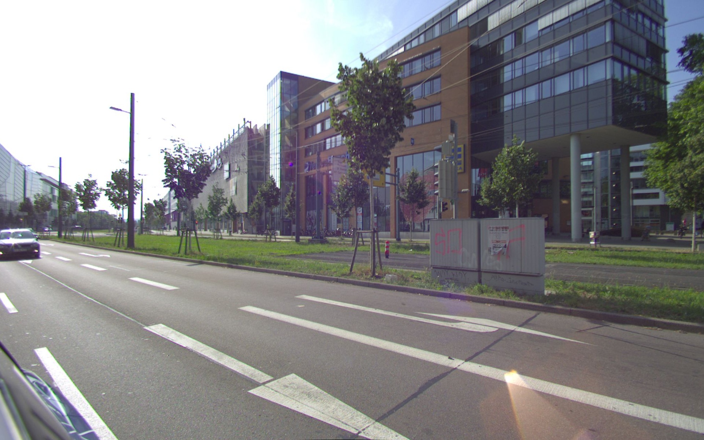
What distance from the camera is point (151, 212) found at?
68.6 m

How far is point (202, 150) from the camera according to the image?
17431 mm

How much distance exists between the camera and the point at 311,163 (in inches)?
2495

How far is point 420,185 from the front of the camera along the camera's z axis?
36423 millimetres

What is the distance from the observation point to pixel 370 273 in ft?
31.8

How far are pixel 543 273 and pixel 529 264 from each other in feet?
0.90

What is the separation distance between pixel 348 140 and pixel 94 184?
34.3 meters

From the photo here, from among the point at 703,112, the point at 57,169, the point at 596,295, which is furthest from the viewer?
the point at 57,169

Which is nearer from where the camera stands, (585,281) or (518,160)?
(585,281)

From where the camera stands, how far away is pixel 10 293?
8.74 m

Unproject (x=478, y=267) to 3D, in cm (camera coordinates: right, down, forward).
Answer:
(275, 99, 766)

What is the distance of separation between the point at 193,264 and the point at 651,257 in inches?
795

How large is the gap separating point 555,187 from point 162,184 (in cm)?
4429

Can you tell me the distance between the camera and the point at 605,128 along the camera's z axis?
32077 millimetres

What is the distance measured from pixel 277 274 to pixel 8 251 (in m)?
16.3

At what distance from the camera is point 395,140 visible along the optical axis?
10.1m

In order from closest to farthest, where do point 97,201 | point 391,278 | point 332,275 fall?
1. point 391,278
2. point 332,275
3. point 97,201

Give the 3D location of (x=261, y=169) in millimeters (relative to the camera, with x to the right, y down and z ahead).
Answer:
(-18291, -10303, 78804)

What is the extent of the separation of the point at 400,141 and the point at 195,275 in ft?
23.6

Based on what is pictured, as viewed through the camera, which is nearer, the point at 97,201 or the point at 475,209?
the point at 97,201

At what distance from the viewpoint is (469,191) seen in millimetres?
10737

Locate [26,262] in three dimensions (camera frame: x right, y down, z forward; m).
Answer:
(-14.68, 1.95, 16.78)
